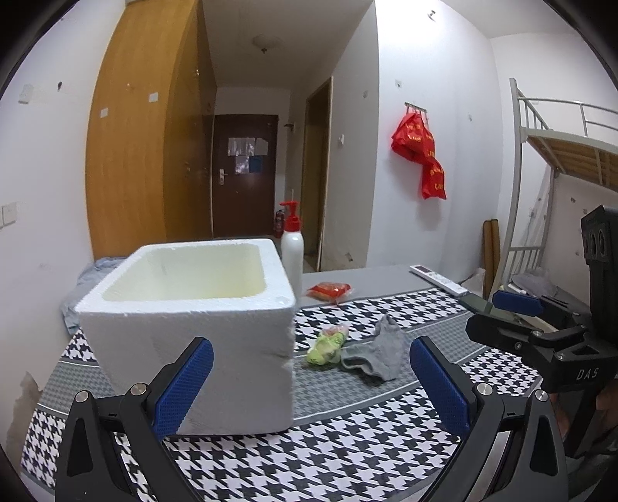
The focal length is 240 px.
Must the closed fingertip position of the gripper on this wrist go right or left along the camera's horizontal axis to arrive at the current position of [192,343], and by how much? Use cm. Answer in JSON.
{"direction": "left", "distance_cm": 5.4}

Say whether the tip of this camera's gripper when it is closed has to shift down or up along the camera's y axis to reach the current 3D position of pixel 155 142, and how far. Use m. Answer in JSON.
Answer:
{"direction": "up", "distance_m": 0.753}

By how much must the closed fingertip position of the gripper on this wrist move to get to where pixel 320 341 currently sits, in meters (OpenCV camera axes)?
(0.013, 0.064, 0.184)

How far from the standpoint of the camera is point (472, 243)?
1881mm

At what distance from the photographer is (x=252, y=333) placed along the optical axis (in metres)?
0.15

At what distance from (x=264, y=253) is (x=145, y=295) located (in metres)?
0.15

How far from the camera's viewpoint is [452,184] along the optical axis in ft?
5.14

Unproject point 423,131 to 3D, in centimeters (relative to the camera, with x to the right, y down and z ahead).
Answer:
(72.3, -88.1, 122.1)

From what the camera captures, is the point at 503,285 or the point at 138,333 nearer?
the point at 138,333

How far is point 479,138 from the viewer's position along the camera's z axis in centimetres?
150.1

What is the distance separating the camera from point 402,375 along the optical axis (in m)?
0.29

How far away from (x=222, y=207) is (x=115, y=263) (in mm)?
2692

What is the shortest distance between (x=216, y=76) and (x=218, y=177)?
1.67 metres

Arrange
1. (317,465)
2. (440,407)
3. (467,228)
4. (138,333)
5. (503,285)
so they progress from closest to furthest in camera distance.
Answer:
(440,407)
(138,333)
(317,465)
(503,285)
(467,228)

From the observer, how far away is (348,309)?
0.46 meters

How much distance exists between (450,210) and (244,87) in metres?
3.56

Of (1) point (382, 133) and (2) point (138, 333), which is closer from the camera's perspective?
(2) point (138, 333)

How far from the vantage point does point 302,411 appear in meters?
0.24

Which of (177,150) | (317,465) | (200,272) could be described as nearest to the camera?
(317,465)

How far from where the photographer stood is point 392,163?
1.36 m

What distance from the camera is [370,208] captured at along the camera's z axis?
4.801 feet

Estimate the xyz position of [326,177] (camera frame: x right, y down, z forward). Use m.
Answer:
(0.147, -0.852, 2.093)

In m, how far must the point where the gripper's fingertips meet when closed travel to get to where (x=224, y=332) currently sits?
0.06

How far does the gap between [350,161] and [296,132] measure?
1.72 metres

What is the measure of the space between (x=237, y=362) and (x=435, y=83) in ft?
6.80

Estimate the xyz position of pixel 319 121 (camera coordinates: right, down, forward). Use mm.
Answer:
(97, -1762, 2454)

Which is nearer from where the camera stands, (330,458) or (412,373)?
(330,458)
